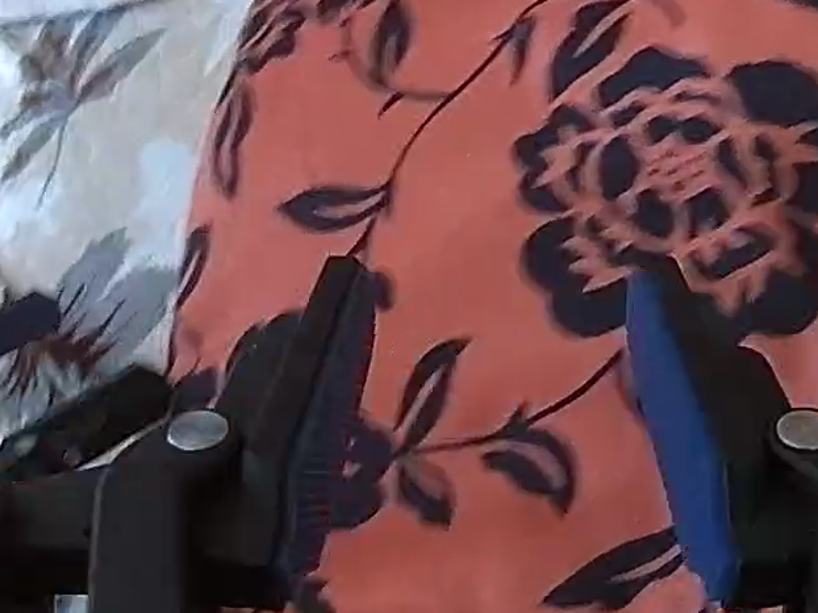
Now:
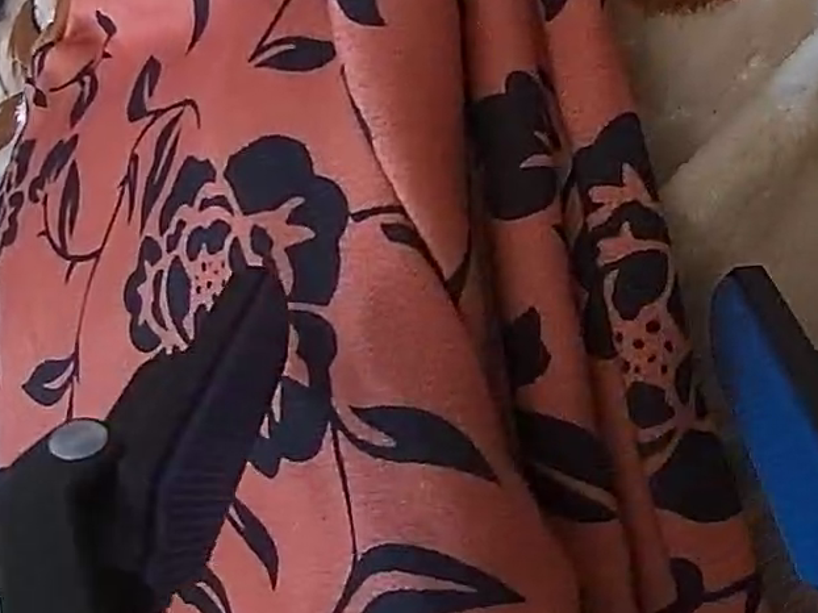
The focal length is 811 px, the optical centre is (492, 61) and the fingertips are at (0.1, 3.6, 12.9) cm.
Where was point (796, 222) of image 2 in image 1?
out of view
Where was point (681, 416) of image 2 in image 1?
out of view
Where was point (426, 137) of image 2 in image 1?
out of view
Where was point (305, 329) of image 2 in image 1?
[801, 232]
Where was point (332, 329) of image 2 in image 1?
out of view
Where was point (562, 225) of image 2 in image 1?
out of view
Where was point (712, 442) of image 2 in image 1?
out of view
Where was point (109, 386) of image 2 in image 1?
[454, 234]
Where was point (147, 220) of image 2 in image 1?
[568, 88]
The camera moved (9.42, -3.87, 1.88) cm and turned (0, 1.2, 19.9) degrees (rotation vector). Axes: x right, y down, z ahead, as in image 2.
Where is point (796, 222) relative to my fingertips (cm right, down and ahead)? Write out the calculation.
Same point in image 1: out of view, so can't triangulate
Estimated depth ≈ 13.3 cm
Right of the camera ≈ 5.3 cm
Down from the camera ≈ 2.8 cm
From the fingertips = (right, down, depth) - fingertips = (5.3, 2.8, 13.3) - (0.1, 3.6, 12.9) = (5.2, -0.8, 0.4) cm
If I closed now, would that point be between the fingertips? no
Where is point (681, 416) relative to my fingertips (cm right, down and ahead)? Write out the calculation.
Same point in image 1: out of view, so can't triangulate
Estimated depth ≈ 12.0 cm
Right of the camera ≈ 3.1 cm
Down from the camera ≈ 5.8 cm
From the fingertips = (right, down, depth) - fingertips = (3.1, 5.8, 12.0) - (0.1, 3.6, 12.9) = (3.0, 2.2, -0.9) cm
If I closed now, would that point be between the fingertips? maybe
